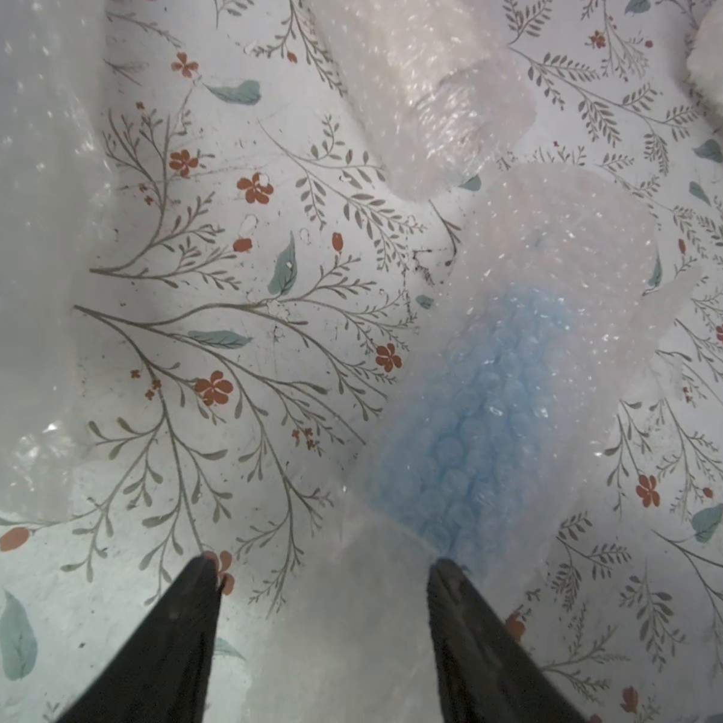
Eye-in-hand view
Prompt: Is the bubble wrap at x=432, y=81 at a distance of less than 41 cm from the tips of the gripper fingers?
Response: yes

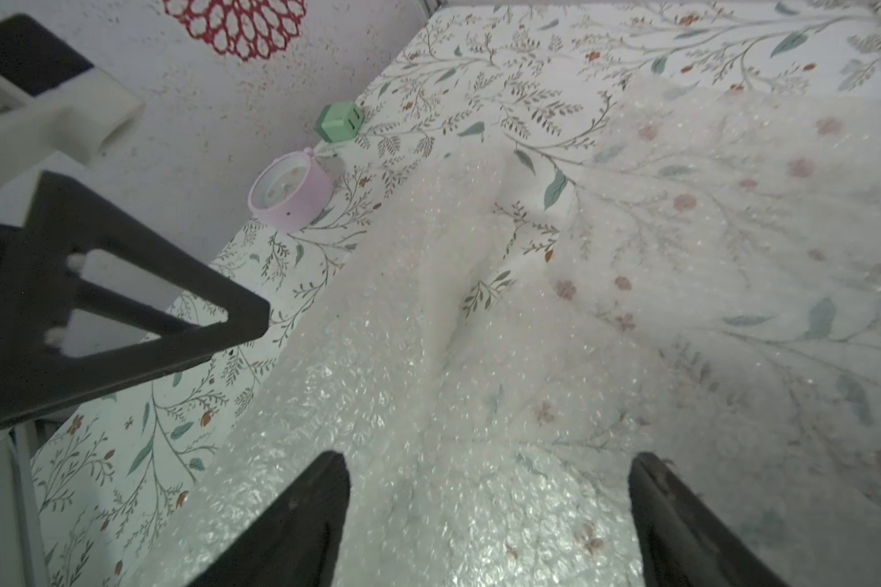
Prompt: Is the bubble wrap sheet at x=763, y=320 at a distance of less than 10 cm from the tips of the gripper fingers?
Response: no

